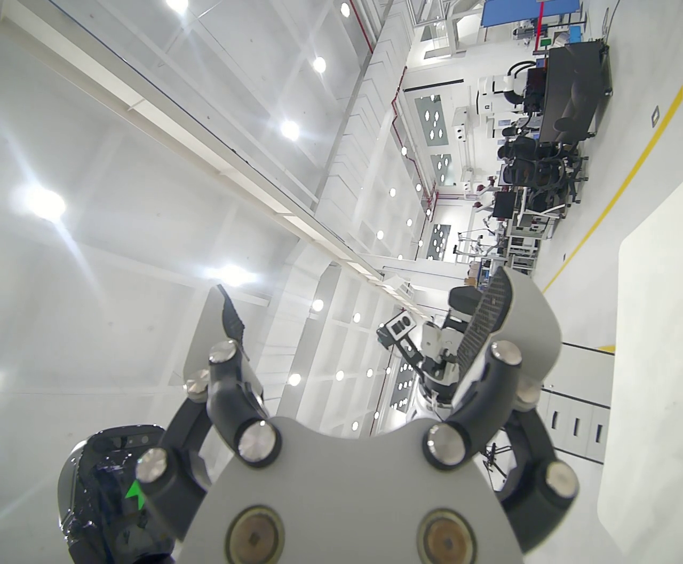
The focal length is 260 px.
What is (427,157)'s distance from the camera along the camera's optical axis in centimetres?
884.0

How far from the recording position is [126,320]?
3795mm

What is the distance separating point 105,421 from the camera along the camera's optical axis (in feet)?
12.001

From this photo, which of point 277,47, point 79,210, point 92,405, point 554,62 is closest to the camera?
point 554,62

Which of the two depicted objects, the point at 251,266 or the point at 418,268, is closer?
the point at 251,266

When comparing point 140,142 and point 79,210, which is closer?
point 79,210

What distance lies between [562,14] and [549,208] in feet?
12.095

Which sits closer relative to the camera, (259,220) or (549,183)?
(549,183)

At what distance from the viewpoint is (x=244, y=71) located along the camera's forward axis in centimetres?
457.8

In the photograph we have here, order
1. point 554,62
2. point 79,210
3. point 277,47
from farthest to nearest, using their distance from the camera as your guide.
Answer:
point 277,47
point 79,210
point 554,62

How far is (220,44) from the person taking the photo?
4160 millimetres

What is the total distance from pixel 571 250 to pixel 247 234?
208.24 inches

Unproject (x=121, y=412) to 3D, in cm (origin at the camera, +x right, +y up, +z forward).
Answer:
(-363.2, -233.9, 382.7)

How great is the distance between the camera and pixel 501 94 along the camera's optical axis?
10.371ft

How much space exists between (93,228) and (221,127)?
262.7 centimetres

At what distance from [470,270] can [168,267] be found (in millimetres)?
6062

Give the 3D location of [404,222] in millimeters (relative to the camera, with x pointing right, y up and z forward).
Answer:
(2004, 1524, 8292)

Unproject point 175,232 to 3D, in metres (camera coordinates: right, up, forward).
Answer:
(-2.780, 0.607, 4.105)

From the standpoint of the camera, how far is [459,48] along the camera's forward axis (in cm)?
638.8

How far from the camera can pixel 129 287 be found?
148.19 inches

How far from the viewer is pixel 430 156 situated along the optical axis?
28.855 feet

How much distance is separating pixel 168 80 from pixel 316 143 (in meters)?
3.196

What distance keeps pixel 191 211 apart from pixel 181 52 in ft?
8.334
